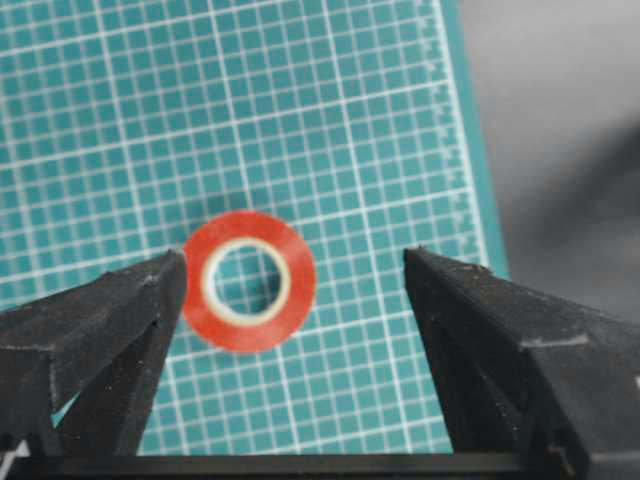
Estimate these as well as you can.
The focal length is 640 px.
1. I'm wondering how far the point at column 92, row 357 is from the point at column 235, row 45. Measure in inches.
It comes to 8.2 in.
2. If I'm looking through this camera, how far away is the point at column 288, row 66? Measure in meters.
Around 0.284 m.
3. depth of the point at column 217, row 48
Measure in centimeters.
Close to 28.5 cm.
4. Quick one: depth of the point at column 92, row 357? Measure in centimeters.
I'd say 10.4 cm.
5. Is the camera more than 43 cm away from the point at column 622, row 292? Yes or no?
No
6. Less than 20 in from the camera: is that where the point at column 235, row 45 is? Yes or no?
Yes
